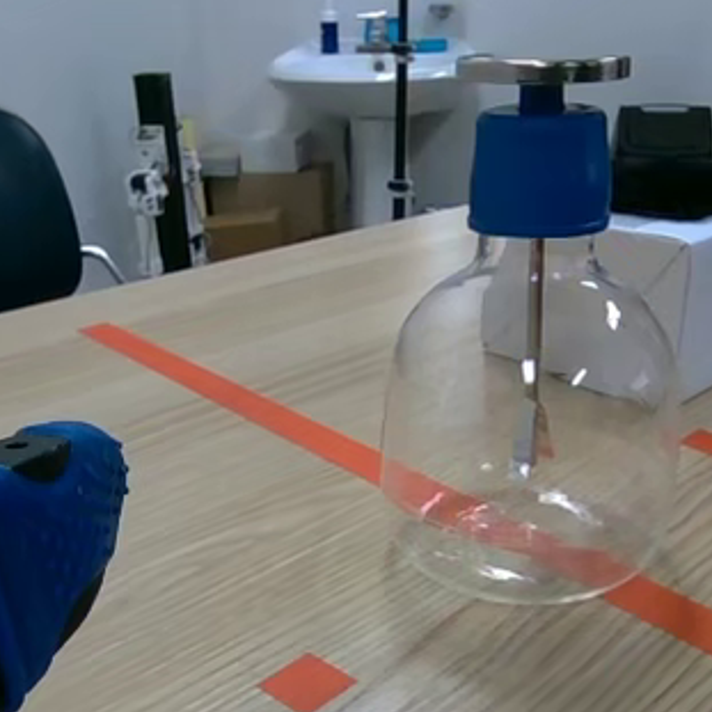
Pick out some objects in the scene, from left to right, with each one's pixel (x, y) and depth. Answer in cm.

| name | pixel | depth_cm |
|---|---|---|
| cardboard box | [230, 236] | 243.0 |
| white box | [275, 152] | 257.0 |
| cardboard box | [305, 202] | 260.8 |
| white sink | [351, 85] | 220.7 |
| clear glass bottle | [529, 442] | 25.0 |

